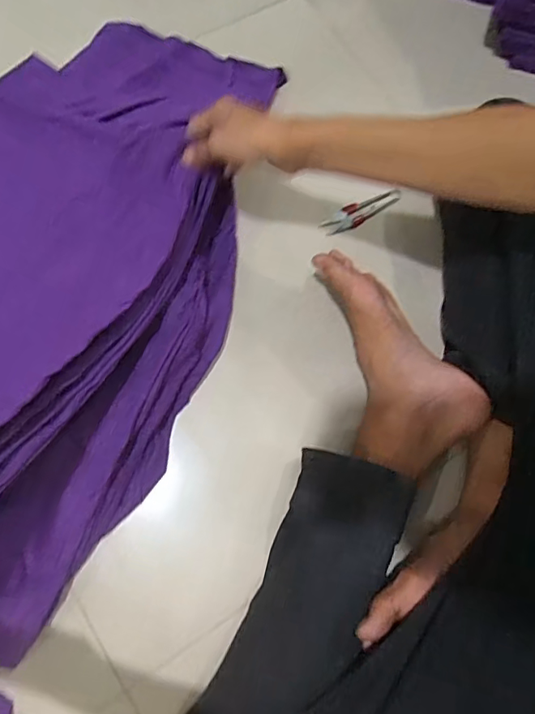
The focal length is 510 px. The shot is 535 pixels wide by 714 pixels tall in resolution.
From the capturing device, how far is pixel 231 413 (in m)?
0.51

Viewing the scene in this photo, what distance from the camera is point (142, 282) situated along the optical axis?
47.2cm

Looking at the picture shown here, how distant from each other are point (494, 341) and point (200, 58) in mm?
487

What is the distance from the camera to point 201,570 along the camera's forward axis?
19.33 inches

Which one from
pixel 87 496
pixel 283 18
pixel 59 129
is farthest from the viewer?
pixel 283 18

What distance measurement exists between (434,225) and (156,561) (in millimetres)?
478

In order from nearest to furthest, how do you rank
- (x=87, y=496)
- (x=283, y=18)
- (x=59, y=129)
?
1. (x=87, y=496)
2. (x=59, y=129)
3. (x=283, y=18)

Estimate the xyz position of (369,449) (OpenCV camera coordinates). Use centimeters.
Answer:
(9.8, 9.0, 48.9)

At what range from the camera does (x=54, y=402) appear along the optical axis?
1.314 ft

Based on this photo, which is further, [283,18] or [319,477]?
[283,18]

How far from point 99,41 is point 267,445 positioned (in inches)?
20.60

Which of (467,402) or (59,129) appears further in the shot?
(59,129)

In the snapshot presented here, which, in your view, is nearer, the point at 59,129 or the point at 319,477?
the point at 319,477

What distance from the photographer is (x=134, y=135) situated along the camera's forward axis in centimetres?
53.6

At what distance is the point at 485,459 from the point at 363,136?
321 millimetres

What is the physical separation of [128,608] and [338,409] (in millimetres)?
277

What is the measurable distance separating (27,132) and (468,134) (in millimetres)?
443

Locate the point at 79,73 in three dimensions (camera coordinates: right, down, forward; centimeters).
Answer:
(-21.8, -32.7, 58.4)

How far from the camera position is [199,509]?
50.4 cm

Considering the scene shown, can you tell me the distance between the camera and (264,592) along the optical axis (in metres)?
0.45

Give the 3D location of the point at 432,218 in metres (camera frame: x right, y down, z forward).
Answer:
(0.195, -0.163, 0.598)

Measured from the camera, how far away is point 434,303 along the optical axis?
594 mm

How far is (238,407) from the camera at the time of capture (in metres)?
0.51
